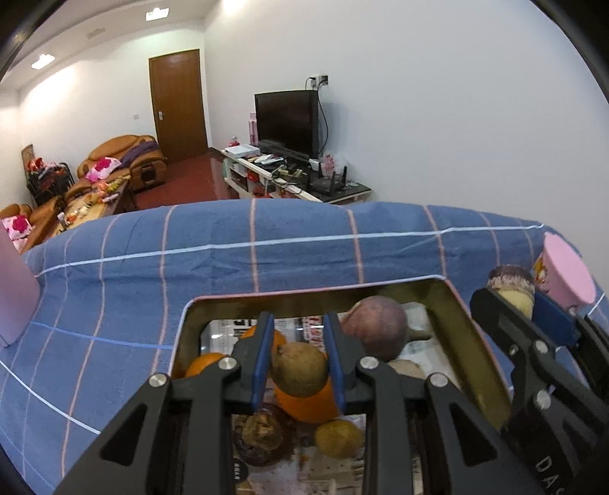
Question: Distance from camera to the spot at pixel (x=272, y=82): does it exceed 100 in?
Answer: no

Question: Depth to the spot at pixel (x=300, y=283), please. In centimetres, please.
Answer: 19.3 cm

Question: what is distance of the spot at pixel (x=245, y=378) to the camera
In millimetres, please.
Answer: 74 mm

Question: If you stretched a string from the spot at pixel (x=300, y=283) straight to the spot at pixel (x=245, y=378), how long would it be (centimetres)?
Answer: 12.3 cm

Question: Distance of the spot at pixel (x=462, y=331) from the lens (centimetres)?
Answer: 13.8 cm

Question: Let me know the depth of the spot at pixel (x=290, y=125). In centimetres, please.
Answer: 139.1 cm

